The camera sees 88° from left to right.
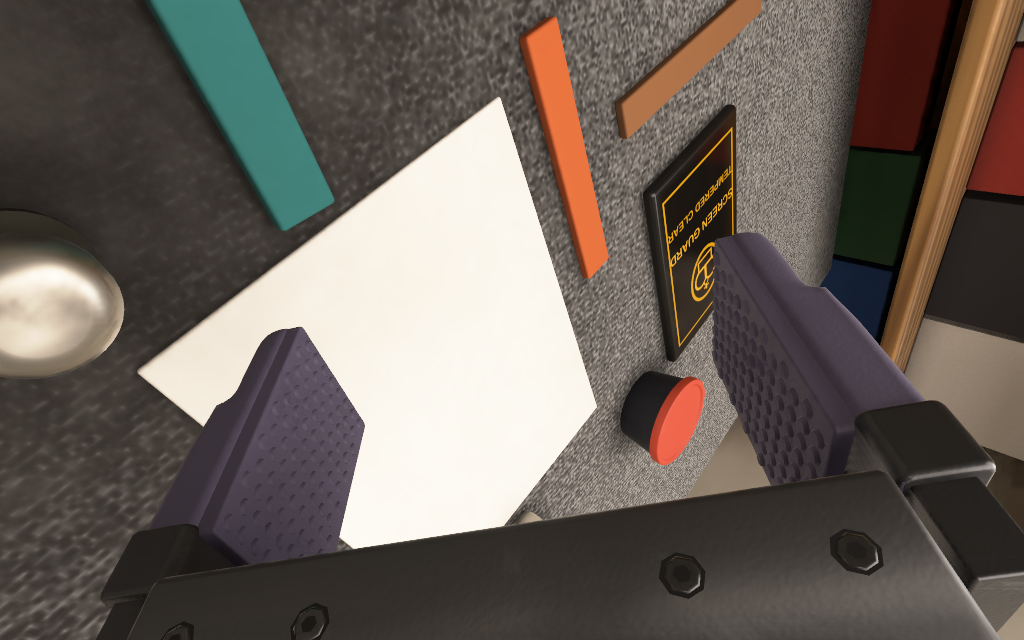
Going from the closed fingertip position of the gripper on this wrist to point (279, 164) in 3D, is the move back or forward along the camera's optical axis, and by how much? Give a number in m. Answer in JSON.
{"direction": "forward", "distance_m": 0.084}

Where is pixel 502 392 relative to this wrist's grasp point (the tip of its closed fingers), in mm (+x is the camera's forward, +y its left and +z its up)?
(250, 8, -46)

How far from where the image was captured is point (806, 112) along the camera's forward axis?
663mm

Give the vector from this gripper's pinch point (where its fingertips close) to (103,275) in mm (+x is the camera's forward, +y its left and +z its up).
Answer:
(24, 121, 19)

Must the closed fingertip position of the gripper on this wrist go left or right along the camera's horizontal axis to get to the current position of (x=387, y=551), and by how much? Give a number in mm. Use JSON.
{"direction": "left", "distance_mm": 17}

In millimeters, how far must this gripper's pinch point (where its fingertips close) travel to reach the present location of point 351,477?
54

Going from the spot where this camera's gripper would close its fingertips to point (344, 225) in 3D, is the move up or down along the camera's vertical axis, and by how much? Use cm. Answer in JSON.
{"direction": "up", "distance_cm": 5.0}

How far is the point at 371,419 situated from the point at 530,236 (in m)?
0.153

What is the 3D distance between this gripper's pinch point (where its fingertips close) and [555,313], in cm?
26.9

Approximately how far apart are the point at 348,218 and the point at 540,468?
28.7cm

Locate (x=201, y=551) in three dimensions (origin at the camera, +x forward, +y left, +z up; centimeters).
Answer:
(8.6, 5.0, -3.7)

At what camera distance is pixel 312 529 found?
0.368ft

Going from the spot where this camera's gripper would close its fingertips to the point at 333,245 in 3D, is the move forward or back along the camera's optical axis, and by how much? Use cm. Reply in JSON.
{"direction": "forward", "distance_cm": 11.8}

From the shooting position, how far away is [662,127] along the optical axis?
1.415 ft

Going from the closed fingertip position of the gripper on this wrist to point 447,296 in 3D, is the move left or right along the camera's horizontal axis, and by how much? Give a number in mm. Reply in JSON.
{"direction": "left", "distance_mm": 39}

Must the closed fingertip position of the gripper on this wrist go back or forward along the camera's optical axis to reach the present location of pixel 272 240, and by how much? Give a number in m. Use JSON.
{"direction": "forward", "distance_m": 0.100}

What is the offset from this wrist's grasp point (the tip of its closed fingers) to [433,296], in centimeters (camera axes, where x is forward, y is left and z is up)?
(17.3, 4.6, 1.9)

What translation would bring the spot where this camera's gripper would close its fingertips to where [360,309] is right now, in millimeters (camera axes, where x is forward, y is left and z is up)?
(140, 79, 11)

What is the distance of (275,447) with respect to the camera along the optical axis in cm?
10.5

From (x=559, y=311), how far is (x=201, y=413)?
0.246 meters
